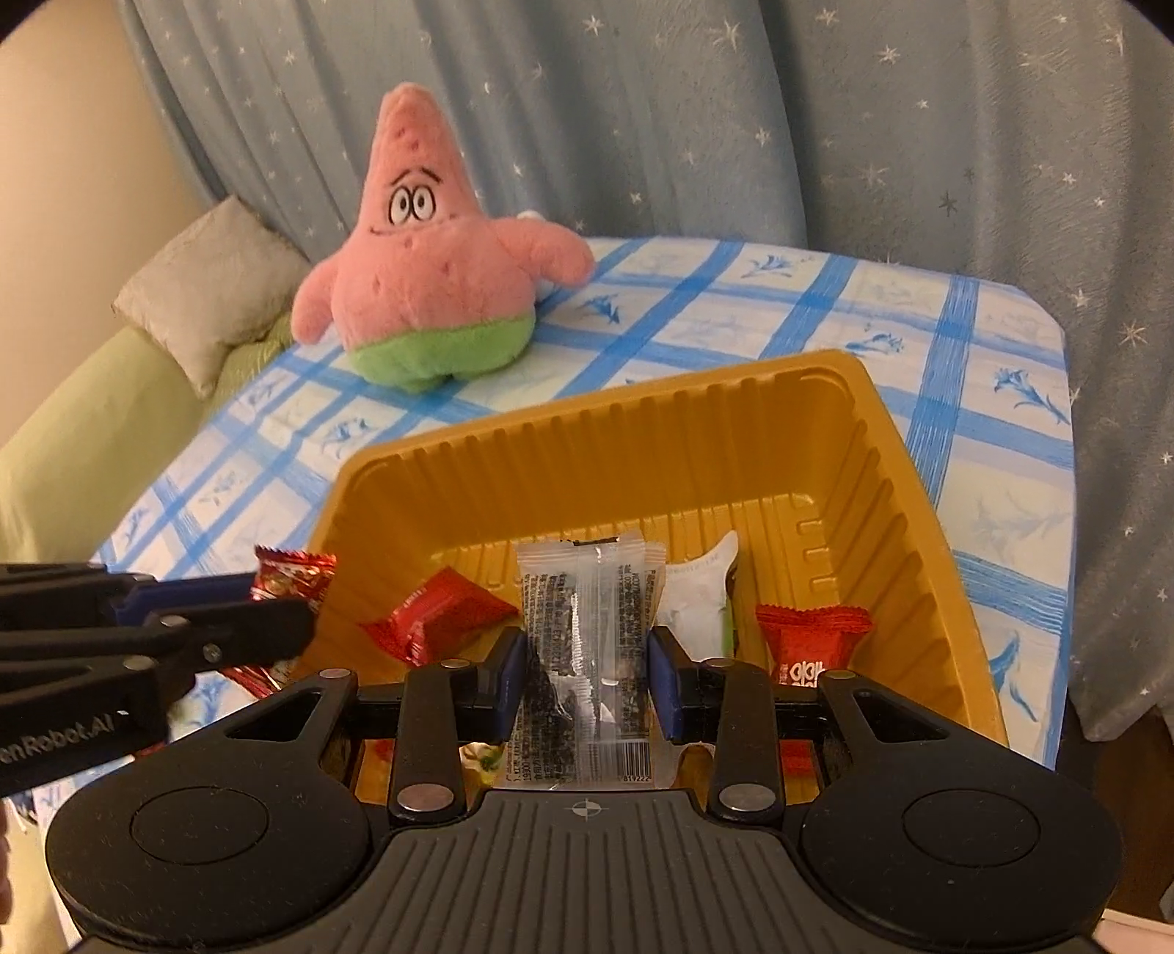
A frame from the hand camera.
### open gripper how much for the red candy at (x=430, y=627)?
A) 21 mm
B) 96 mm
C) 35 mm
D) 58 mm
C

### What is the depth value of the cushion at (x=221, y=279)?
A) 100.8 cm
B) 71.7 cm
A

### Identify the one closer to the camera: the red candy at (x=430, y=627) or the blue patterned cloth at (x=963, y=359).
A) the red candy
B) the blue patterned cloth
A

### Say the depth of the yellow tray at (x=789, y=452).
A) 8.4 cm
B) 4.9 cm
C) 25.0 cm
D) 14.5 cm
C

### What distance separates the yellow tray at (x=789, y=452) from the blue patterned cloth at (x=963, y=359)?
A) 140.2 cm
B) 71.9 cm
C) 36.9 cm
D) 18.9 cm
D

